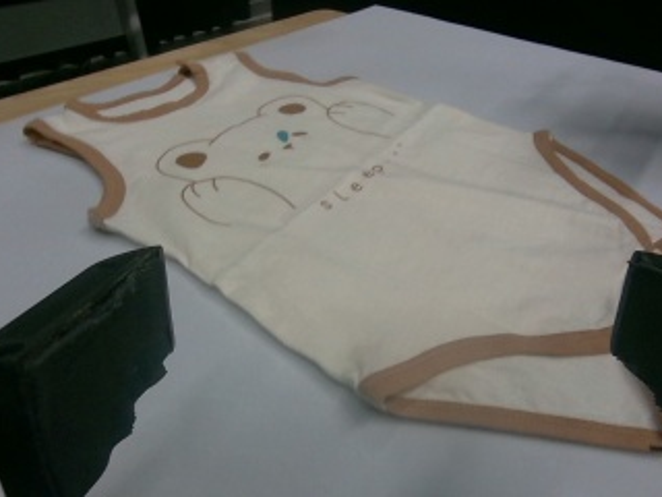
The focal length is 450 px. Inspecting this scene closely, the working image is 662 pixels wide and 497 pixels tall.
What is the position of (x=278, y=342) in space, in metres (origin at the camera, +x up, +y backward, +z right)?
(-0.043, -0.207, -0.024)

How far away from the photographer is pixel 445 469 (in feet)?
0.542

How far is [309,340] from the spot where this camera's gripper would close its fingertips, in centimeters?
10.2

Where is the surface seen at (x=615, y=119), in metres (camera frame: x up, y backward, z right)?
(0.119, -0.399, 0.261)

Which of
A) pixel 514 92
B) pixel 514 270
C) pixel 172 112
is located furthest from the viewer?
pixel 514 92

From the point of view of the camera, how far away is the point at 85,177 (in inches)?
12.09

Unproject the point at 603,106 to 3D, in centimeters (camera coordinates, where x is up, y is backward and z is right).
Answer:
(13.7, -41.9, 26.2)

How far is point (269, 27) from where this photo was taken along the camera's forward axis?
61.6 centimetres

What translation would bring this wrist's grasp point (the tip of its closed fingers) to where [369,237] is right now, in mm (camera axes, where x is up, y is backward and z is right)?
(14, -149, 8)

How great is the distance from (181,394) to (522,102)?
390mm

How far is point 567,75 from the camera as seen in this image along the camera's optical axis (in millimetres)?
474

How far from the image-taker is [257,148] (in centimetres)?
33.9

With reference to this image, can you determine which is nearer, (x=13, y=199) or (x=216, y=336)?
(x=216, y=336)

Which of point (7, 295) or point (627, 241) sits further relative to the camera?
point (627, 241)

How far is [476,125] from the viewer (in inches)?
14.81

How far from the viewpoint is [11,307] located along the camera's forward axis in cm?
22.1

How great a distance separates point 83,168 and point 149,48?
7.181 ft

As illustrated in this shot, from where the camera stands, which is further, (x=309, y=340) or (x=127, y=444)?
(x=309, y=340)

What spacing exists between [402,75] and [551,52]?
8.45 inches

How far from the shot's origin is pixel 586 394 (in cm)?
18.8

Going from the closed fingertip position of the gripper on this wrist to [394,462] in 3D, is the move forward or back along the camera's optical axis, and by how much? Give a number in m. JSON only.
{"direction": "forward", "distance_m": 0.054}

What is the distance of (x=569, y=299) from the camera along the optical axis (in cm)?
22.8

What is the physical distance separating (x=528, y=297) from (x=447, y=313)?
0.153 feet

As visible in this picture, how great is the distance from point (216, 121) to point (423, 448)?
0.298 m

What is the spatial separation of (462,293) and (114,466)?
6.71 inches

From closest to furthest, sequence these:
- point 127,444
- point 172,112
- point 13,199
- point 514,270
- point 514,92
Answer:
point 127,444 → point 514,270 → point 13,199 → point 172,112 → point 514,92

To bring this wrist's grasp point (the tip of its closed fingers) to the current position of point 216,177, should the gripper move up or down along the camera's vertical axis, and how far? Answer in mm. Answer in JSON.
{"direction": "up", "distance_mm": 56}
